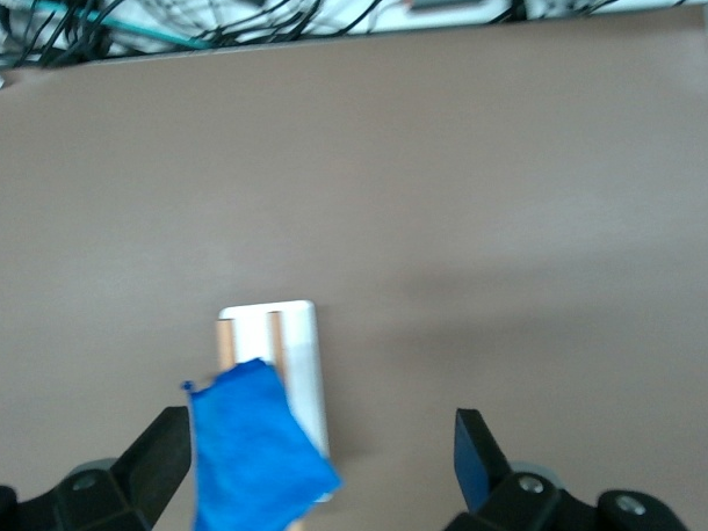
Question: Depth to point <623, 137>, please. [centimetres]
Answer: Approximately 56.6 cm.

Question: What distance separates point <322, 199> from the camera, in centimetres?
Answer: Approximately 54.7 cm.

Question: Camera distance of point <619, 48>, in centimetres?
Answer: Approximately 56.8 cm.

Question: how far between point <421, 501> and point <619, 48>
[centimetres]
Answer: Approximately 61.9 cm.

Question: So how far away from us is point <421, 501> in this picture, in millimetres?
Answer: Approximately 547 mm.

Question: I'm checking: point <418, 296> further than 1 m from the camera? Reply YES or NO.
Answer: NO.

